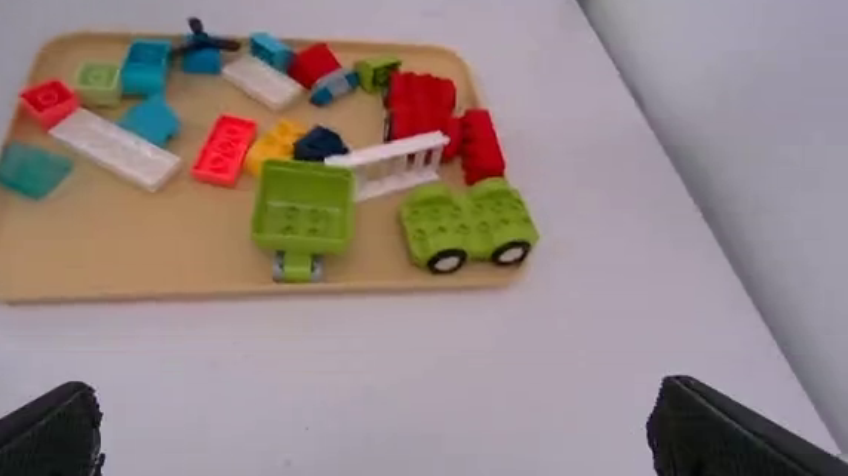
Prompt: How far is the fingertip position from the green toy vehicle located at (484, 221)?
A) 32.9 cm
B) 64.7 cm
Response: A

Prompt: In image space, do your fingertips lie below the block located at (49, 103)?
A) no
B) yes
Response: B

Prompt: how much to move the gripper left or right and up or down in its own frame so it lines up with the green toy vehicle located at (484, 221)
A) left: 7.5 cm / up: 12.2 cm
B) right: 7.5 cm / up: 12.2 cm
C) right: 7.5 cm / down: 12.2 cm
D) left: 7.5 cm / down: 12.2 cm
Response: C

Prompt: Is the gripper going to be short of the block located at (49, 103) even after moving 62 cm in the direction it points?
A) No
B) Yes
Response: A

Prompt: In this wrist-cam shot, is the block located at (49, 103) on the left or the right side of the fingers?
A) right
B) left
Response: B

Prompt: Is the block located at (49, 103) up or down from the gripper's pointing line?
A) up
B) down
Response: B

